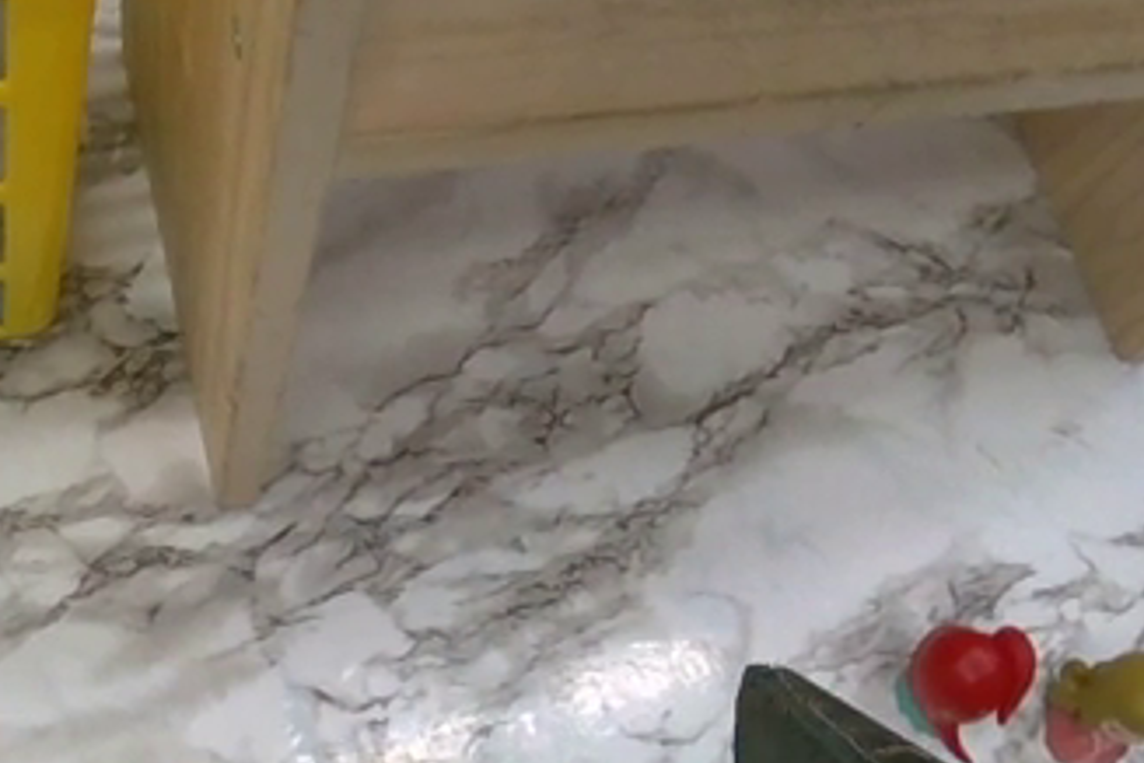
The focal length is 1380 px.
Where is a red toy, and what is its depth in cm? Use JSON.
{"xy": [967, 673], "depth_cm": 46.3}
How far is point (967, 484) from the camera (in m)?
0.544
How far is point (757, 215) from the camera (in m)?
0.570
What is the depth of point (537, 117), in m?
0.302
